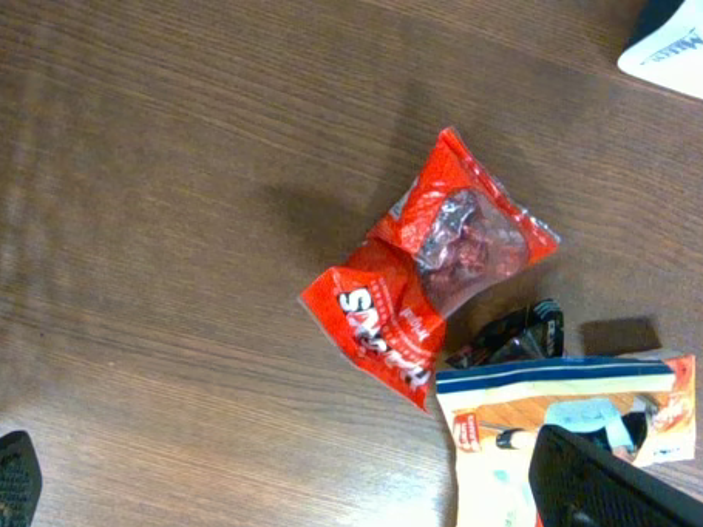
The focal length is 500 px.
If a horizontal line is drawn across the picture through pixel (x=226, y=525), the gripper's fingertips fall above it.
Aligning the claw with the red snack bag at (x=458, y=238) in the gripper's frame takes 4.1 inches right and 1.6 inches down.
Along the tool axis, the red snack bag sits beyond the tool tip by 8.5 inches.
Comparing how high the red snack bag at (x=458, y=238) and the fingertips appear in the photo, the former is higher.
